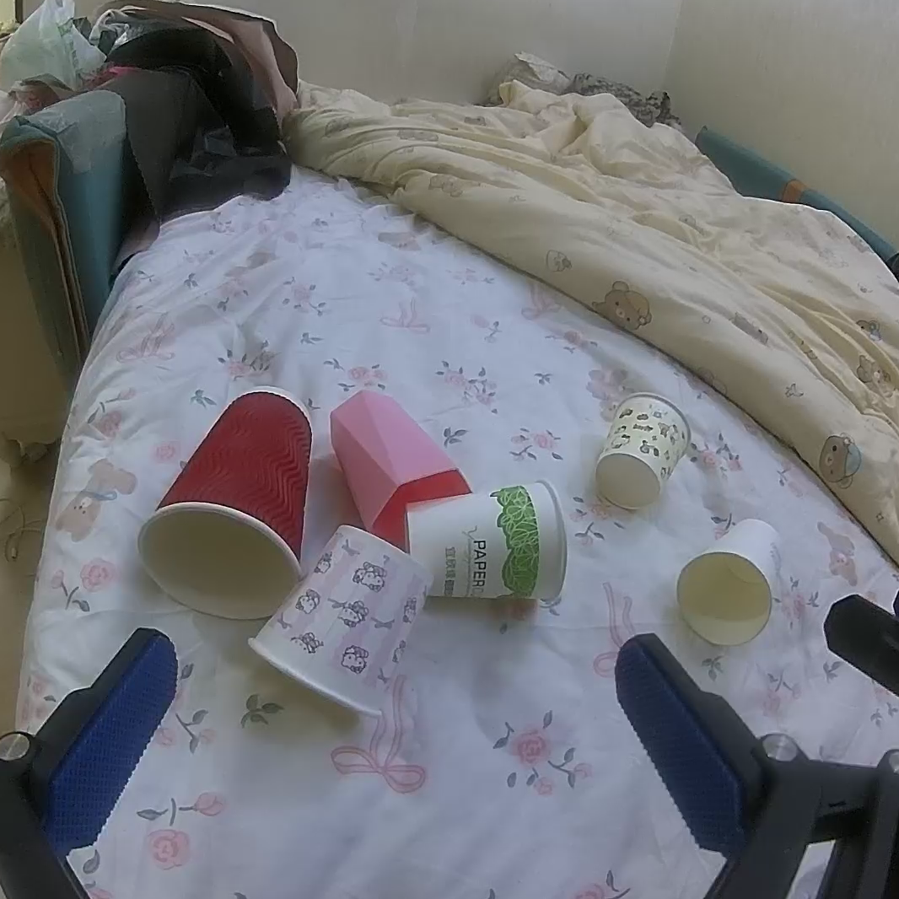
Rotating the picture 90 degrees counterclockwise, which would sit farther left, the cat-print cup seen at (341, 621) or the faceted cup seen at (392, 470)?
The faceted cup
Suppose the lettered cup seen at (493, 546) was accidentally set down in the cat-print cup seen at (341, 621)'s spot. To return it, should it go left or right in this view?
Right
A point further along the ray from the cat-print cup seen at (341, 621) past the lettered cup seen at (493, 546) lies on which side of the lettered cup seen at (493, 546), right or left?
Right
